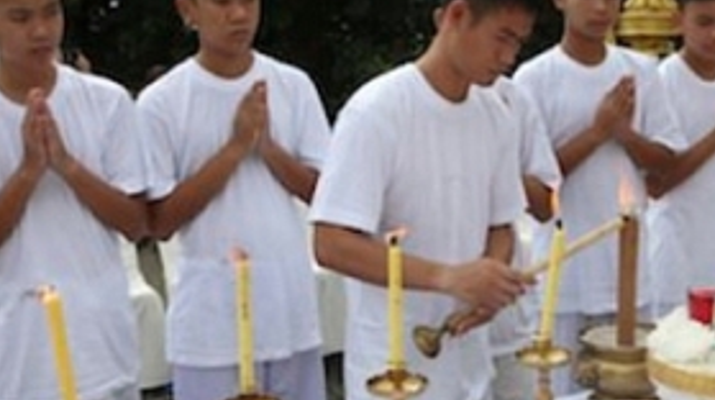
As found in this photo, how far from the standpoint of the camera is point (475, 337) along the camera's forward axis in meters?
2.31

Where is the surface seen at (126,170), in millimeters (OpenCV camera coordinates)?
(-501, -62, 2652)

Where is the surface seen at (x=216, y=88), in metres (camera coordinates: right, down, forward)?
(-0.32, -0.25, 2.77)

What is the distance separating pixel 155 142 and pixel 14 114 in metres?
0.32

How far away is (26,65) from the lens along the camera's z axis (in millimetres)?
2542

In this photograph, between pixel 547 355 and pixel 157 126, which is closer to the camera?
pixel 547 355

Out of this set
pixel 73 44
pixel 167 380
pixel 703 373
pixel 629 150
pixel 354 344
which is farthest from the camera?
pixel 73 44

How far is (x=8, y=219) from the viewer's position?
8.02 feet

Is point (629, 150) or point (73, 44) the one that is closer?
point (629, 150)

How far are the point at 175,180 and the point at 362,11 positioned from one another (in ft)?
23.8

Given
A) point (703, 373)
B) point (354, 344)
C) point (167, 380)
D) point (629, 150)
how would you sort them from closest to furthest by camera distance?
1. point (703, 373)
2. point (354, 344)
3. point (629, 150)
4. point (167, 380)

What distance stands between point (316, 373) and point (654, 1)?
3.91 meters

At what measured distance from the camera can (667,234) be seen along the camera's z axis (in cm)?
326

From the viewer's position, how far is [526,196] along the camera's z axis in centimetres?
265

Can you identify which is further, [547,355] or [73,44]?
[73,44]

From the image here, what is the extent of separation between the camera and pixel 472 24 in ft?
6.89

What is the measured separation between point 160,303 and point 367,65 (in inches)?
236

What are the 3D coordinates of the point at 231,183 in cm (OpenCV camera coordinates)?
(-28, -4, 273)

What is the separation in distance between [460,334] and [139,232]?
87cm

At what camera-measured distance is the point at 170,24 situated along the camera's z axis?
10.4 meters

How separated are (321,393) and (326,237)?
2.66 ft

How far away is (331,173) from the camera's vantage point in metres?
2.20

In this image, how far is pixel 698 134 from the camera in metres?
3.27
